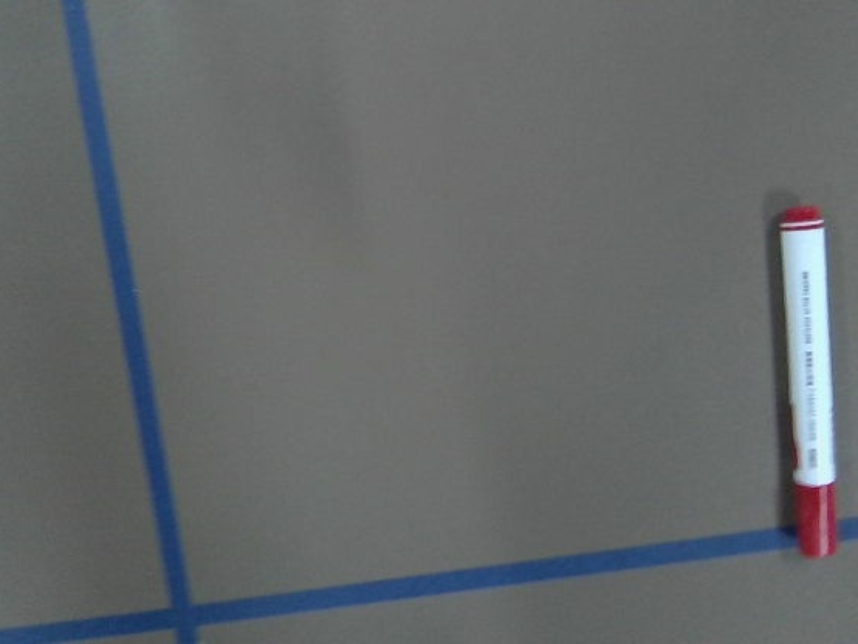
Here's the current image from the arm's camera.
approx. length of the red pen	15 centimetres
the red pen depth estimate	30 centimetres
